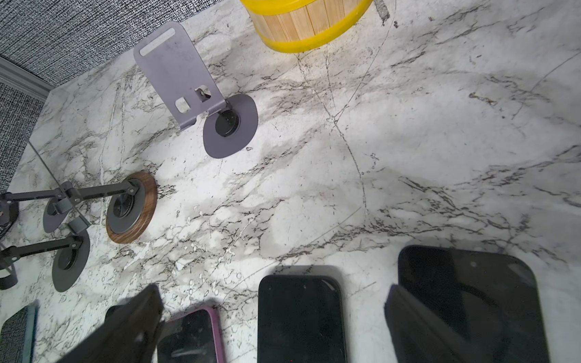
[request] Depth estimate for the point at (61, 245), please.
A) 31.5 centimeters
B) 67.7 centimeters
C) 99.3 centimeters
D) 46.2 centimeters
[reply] A) 31.5 centimeters
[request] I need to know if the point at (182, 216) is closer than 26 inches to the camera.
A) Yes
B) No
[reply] A) Yes
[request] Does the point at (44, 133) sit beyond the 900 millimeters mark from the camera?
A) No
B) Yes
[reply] A) No
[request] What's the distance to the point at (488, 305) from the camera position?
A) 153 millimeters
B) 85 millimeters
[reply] A) 153 millimeters
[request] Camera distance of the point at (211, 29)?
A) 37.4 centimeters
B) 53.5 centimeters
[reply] A) 37.4 centimeters
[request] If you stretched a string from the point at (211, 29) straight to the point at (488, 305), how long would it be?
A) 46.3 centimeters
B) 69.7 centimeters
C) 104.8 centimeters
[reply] A) 46.3 centimeters
